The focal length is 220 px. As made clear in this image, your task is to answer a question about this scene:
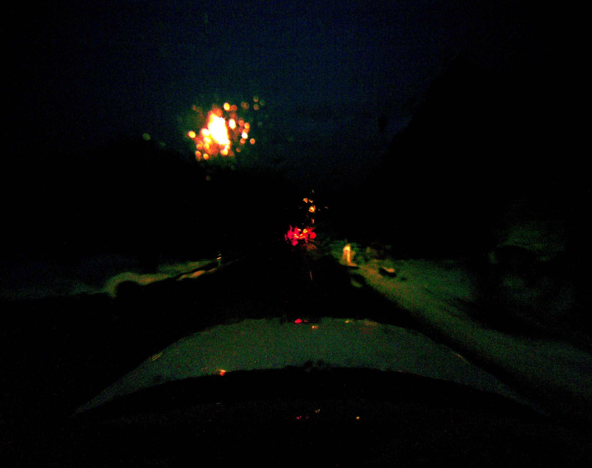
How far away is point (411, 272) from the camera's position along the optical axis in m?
7.78

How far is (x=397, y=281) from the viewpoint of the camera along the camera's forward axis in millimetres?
6754

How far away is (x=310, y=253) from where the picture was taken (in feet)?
54.9

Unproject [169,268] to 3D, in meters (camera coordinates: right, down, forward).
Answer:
(-7.29, 1.99, 12.36)

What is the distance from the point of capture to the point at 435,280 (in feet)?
21.1

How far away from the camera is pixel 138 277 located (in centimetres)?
1020

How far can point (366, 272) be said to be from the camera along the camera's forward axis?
8.38 m

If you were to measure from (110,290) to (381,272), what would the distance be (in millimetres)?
9692

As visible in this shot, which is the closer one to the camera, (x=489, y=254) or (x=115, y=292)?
(x=489, y=254)

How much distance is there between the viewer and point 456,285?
5.73m

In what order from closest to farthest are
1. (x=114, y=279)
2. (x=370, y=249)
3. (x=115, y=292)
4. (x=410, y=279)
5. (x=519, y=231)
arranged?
(x=519, y=231), (x=410, y=279), (x=115, y=292), (x=114, y=279), (x=370, y=249)

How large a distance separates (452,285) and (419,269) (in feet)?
8.75

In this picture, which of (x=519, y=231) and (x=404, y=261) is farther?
(x=404, y=261)

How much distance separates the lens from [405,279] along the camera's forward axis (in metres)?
6.96

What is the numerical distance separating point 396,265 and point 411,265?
0.62 meters

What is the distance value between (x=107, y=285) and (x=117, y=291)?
1158 mm

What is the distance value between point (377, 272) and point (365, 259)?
557 centimetres

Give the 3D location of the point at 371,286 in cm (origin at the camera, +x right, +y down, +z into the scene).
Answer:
(205, 152, 632)

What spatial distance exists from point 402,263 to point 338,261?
3.19 metres

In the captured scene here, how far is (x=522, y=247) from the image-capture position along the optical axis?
138 inches

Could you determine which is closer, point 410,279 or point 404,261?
point 410,279

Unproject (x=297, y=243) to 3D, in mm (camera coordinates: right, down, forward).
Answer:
(-373, 1785, 37079)

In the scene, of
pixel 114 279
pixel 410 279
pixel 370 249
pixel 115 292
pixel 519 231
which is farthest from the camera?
pixel 370 249
